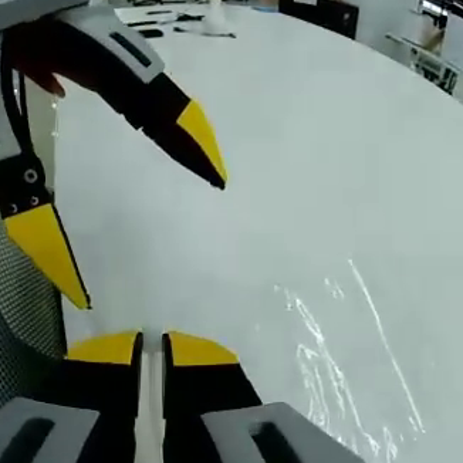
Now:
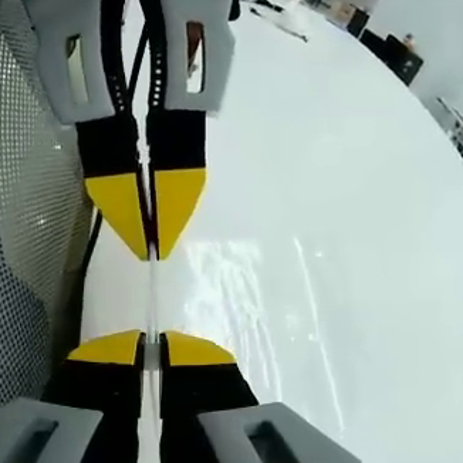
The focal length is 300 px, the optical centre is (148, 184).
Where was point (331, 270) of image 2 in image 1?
[309, 240]
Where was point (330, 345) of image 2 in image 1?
[331, 313]
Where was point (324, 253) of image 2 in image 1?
[296, 227]
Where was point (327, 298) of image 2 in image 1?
[313, 269]
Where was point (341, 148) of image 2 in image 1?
[290, 122]
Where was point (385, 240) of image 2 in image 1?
[363, 189]
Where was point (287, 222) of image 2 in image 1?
[247, 212]
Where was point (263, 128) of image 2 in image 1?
hidden
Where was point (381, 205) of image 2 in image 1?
[348, 158]
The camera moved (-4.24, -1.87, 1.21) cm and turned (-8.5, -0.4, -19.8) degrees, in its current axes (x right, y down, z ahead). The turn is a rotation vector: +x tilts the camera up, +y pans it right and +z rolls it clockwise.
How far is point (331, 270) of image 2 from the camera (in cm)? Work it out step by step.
In image 1: (309, 240)
Lens distortion: too large to triangulate
Estimated depth ~ 22.7 cm
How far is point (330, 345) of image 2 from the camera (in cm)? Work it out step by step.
In image 1: (331, 313)
Lens distortion: too large to triangulate
Estimated depth ~ 18.1 cm
